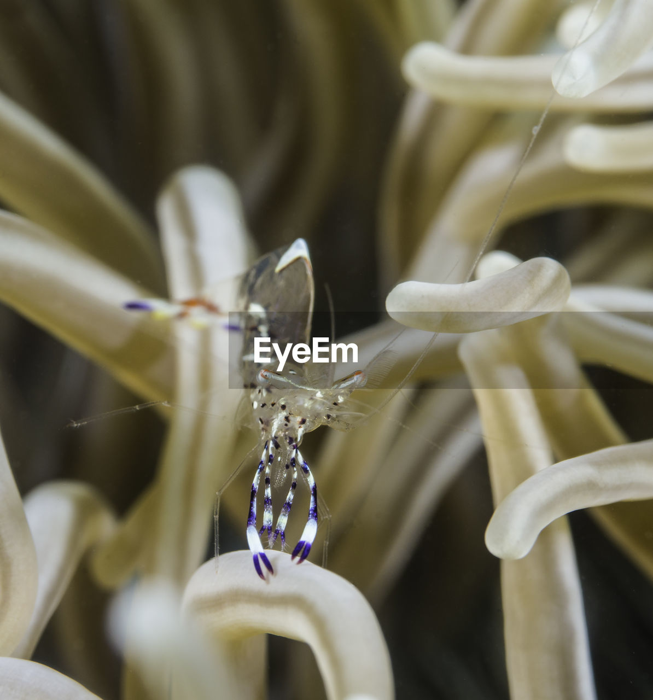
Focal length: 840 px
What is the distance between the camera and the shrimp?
The depth of the shrimp is 0.056 m.
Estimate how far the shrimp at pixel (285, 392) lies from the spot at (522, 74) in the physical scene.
The distance separating the spot at (522, 74) and the shrimp at pixel (285, 392) is roughly 0.029 m.
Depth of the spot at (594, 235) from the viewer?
The depth at the spot at (594, 235) is 0.070 m.
